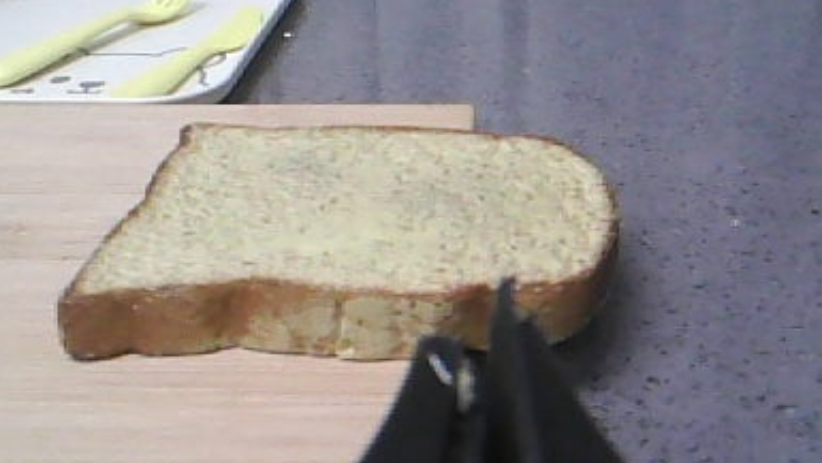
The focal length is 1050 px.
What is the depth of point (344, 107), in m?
0.428
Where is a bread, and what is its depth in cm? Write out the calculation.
Pixel: (349, 244)
Opposite edges: (103, 241), (615, 241)
Span in pixels = 615 - 103 = 512 px
Physical span ≈ 14.1 cm
Distance from the camera = focal length * physical span / span in pixels = 1050 * 14.1 / 512 = 28.9 cm
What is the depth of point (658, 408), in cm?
27.3
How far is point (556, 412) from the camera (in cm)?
9.2
